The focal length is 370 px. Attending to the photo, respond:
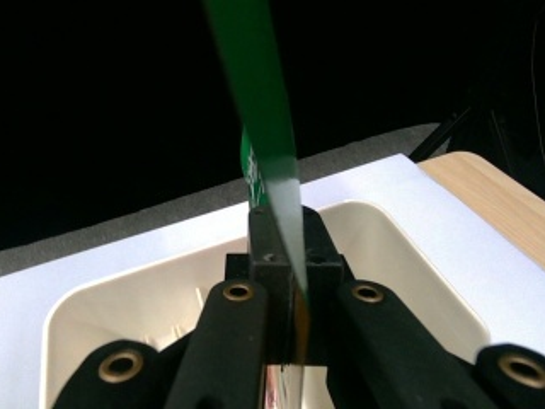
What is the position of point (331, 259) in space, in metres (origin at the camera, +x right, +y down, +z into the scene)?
(0.012, 0.012, 0.080)

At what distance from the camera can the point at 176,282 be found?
0.845ft

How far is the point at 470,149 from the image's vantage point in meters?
1.34

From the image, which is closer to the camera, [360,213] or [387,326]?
[387,326]

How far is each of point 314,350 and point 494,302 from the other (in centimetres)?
30.3

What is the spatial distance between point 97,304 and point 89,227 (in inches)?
38.85

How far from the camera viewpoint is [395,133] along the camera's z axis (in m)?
1.41

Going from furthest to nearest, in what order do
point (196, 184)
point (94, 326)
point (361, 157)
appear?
point (361, 157) > point (196, 184) > point (94, 326)

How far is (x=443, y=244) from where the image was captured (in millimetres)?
369

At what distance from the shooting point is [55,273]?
0.35m

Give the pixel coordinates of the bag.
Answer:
(266, 128)

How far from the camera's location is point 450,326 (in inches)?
9.16

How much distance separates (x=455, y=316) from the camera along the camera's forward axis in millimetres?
226

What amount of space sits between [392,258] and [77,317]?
22.0 centimetres

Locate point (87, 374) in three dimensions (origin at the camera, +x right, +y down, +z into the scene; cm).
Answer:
(-2.7, 2.5, 5.2)

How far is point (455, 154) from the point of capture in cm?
50.9

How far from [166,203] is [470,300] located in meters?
0.95

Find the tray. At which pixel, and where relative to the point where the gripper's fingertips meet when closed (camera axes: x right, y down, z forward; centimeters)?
[104, 307], offset (-11.5, 6.4, 13.3)

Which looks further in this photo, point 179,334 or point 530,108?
point 530,108
